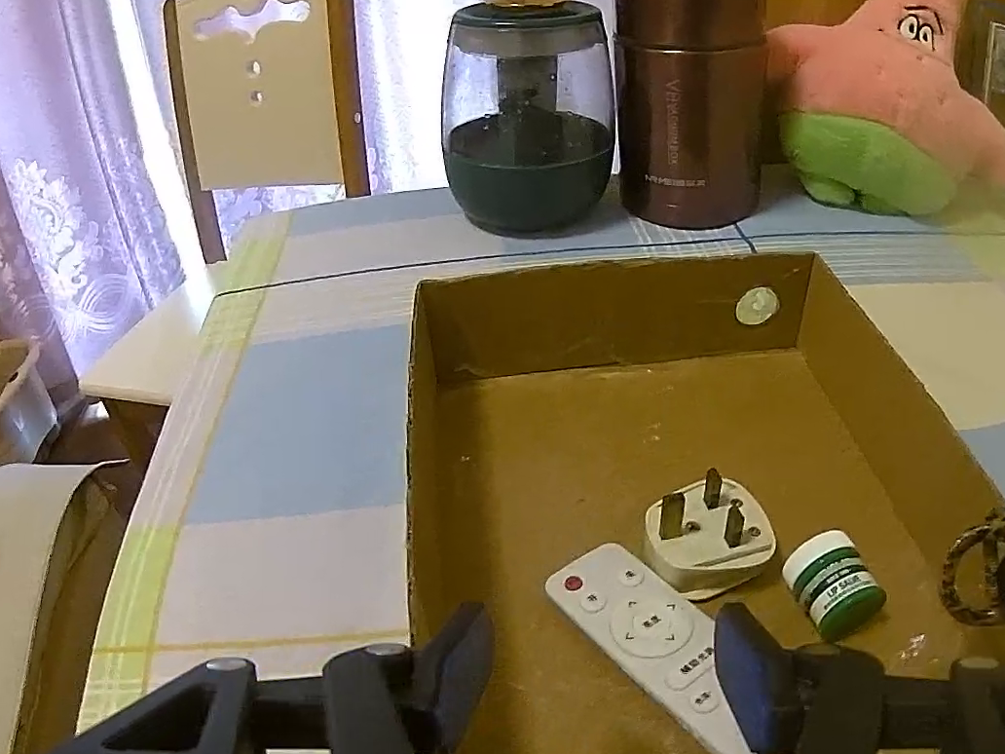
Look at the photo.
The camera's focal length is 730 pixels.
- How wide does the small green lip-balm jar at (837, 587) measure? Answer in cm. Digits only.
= 2.9
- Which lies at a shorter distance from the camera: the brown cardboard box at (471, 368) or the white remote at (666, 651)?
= white remote
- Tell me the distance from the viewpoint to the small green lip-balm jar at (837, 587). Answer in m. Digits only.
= 0.254
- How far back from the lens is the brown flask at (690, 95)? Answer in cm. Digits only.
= 45.0
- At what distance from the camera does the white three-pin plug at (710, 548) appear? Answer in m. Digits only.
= 0.276
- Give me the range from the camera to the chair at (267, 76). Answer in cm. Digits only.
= 94.5
